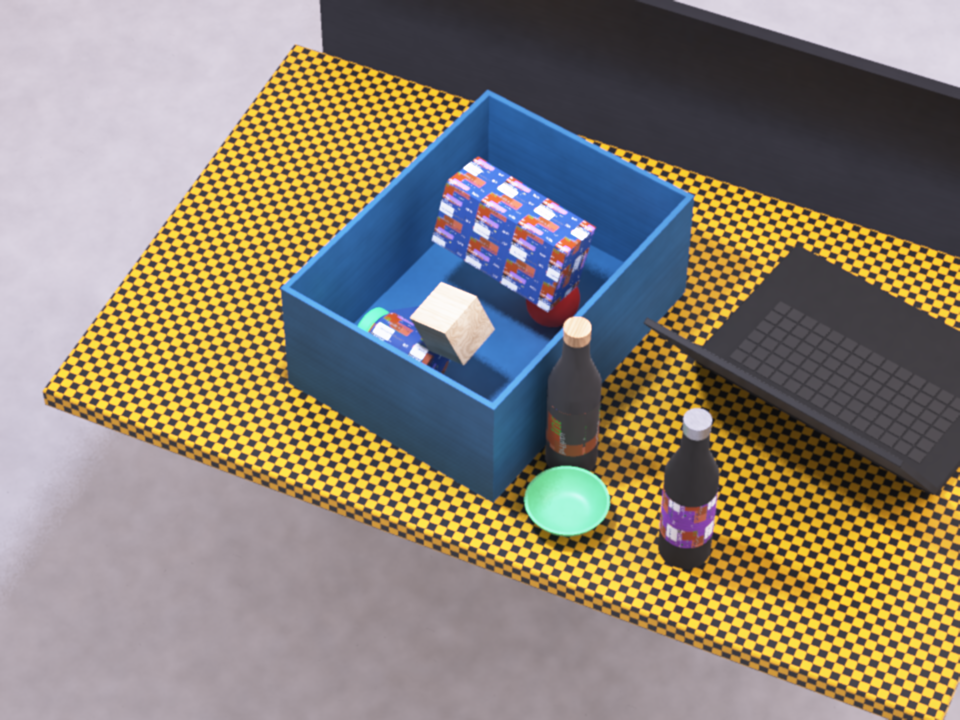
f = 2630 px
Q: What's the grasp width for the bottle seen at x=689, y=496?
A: 0.06m
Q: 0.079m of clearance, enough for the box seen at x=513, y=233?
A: no
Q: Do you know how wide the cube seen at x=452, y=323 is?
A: 0.08m
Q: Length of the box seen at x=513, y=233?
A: 0.19m
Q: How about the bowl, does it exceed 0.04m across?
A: yes
